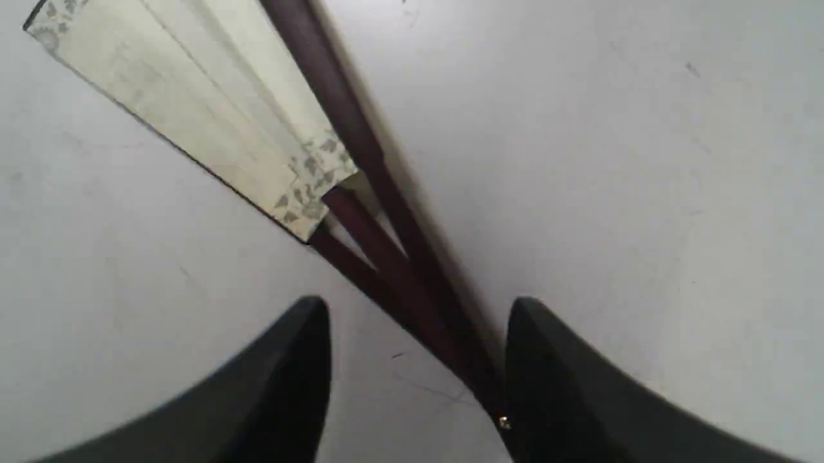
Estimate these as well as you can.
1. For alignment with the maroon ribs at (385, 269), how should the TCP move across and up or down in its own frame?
left 0.013 metres, then down 0.042 metres
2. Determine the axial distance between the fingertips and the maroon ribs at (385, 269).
0.119 metres
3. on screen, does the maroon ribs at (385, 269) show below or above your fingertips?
above
